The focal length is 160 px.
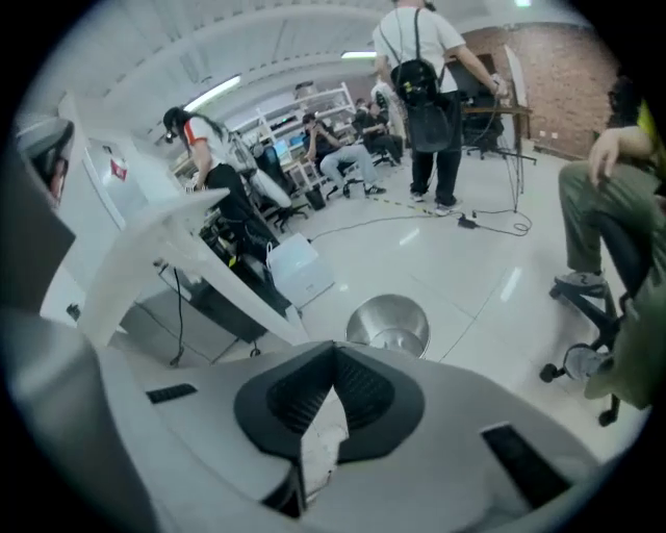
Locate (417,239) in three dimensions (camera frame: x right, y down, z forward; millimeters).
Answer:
(594, -168, 1018)

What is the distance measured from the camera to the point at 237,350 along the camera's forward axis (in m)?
0.914

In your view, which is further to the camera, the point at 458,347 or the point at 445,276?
the point at 445,276

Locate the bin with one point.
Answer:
[388, 323]

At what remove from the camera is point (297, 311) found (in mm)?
943

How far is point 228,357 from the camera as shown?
89.3 cm

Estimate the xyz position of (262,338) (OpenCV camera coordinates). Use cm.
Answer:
(-46.8, 50.0, 93.7)

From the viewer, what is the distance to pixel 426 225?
108.5 cm

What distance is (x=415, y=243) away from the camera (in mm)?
1007

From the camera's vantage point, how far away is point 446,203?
1023 millimetres

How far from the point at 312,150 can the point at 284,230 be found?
1187mm

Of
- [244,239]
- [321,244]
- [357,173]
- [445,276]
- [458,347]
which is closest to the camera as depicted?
[458,347]

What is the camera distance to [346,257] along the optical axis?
120.2cm

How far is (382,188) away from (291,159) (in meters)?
1.588

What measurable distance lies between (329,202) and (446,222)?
1701mm

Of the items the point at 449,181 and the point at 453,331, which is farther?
the point at 449,181

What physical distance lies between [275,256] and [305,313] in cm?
46.3

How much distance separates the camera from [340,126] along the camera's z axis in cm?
288.8
